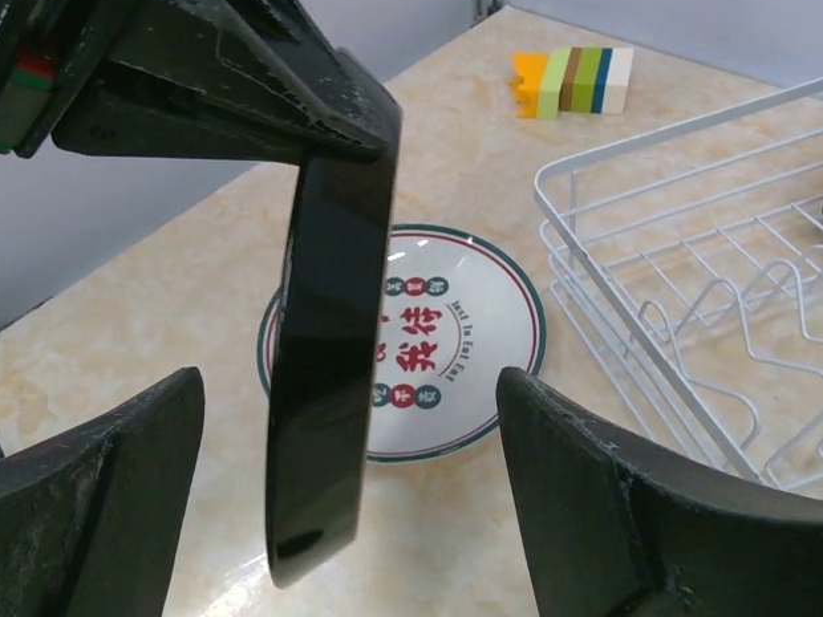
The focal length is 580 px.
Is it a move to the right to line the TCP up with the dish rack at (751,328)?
Yes
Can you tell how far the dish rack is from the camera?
About 380 mm
